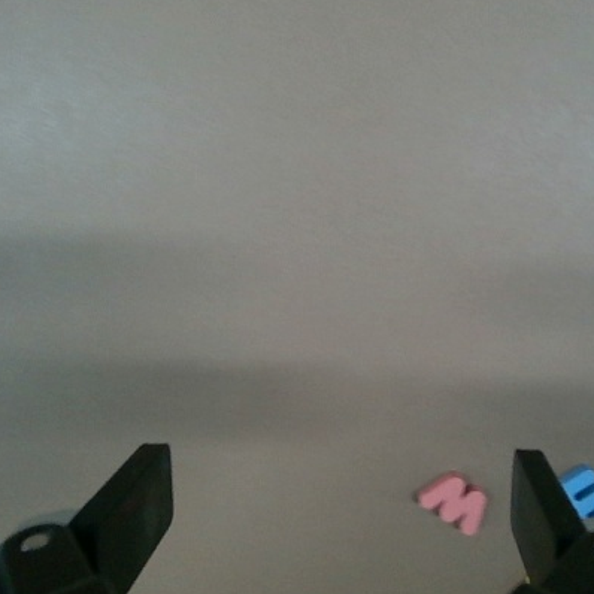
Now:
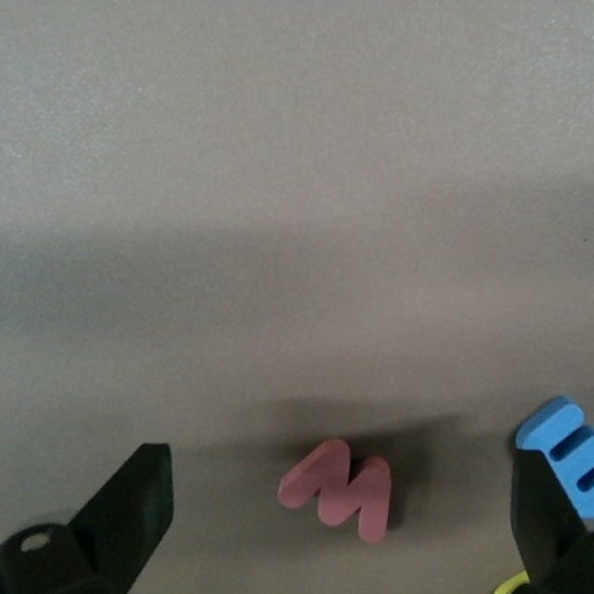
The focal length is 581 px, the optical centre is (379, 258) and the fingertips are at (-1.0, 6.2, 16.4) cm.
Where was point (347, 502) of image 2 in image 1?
[459, 509]
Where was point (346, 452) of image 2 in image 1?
[463, 481]
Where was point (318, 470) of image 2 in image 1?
[444, 489]
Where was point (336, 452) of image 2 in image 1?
[458, 480]
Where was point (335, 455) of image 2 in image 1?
[456, 482]
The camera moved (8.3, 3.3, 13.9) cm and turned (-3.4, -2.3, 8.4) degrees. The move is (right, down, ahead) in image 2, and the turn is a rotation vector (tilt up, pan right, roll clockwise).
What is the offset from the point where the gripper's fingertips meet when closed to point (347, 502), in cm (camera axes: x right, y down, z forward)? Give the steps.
In image 1: (459, 509)
Lens distortion: small
Corrected for the turn = (459, 509) rotated by (3.4, 2.3, -8.4) degrees = (514, 455)
Disparity in x = 514 − 347 = 167 px
Pixels from centre = 514 − 379 = 135 px
Depth = (focal length × move right − pixels from centre × move ahead) / disparity = (581 × 8.3 − 135 × 13.9) / 167 = (4822.3 − 1876.5) / 167 = 2945.8 / 167 = 17.6 cm
Right of the camera = (x − centre x) × depth / focal length = (347 − 379) × 17.6 / 581 = -1.0 cm
Down from the camera = (y − centre y) × depth / focal length = (502 − 258) × 17.6 / 581 = 7.4 cm
Offset = (right, down, depth) − fingertips = (-1.0, 7.4, 17.6) − (-1.0, 6.2, 16.4) = (0.0, 1.2, 1.2) cm
Between the fingers? maybe
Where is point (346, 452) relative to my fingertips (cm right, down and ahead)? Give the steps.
In image 1: (463, 481)
Lens distortion: small
Corrected for the turn = (463, 481) rotated by (3.4, 2.3, -8.4) degrees = (514, 428)
Disparity in x = 514 − 346 = 168 px
Pixels from centre = 514 − 379 = 135 px
Depth = (focal length × move right − pixels from centre × move ahead) / disparity = (581 × 8.3 − 135 × 13.9) / 168 = (4822.3 − 1876.5) / 168 = 2945.8 / 168 = 17.5 cm
Right of the camera = (x − centre x) × depth / focal length = (346 − 379) × 17.5 / 581 = -1.0 cm
Down from the camera = (y − centre y) × depth / focal length = (452 − 258) × 17.5 / 581 = 5.8 cm
Offset = (right, down, depth) − fingertips = (-1.0, 5.8, 17.5) − (-1.0, 6.2, 16.4) = (0.0, -0.4, 1.1) cm
Between the fingers? maybe
